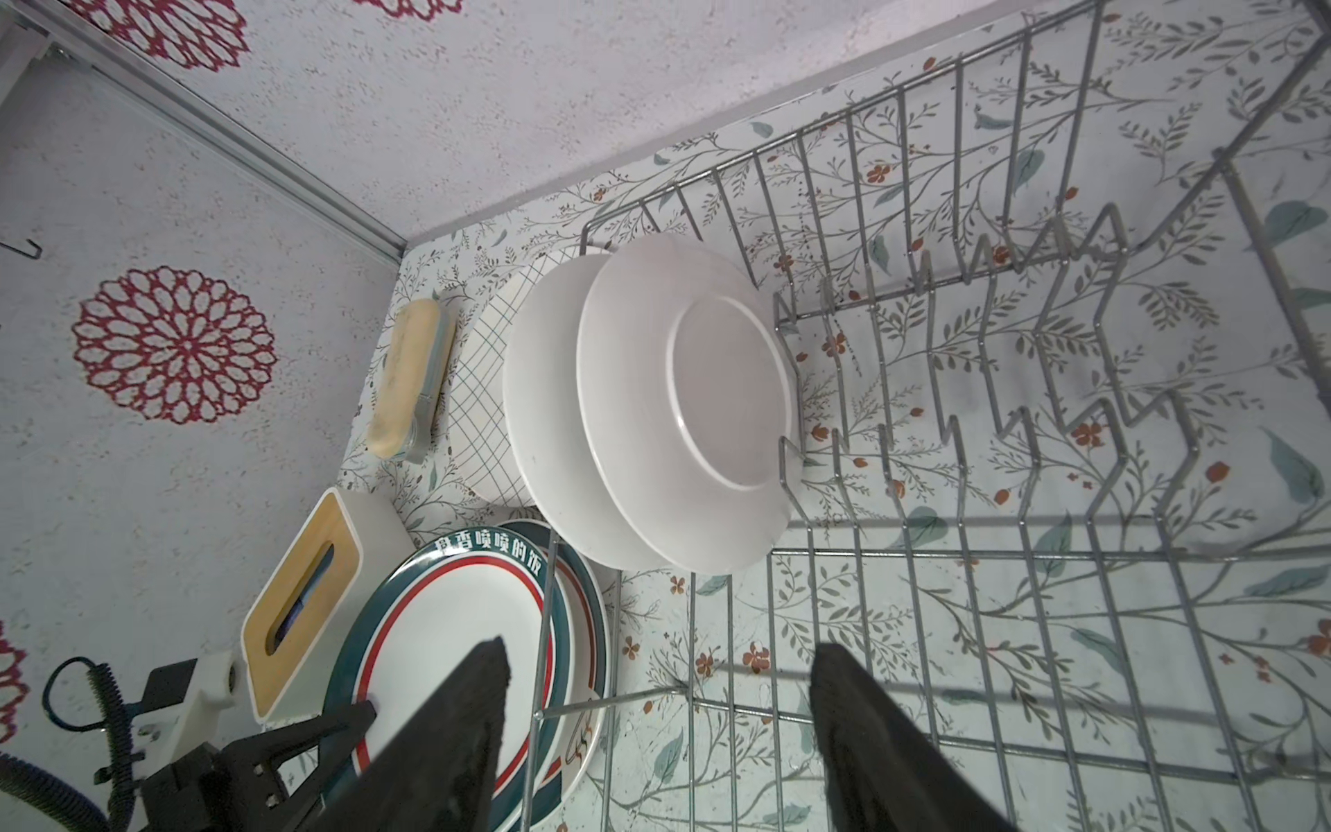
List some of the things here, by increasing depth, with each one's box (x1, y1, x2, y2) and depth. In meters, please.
white bowl: [503, 254, 666, 571], 0.220 m
white bowl: [577, 234, 799, 575], 0.224 m
metal dish rack: [532, 0, 1331, 830], 0.266 m
beige knife block: [241, 487, 414, 723], 0.421 m
yellow sponge: [366, 300, 455, 462], 0.523 m

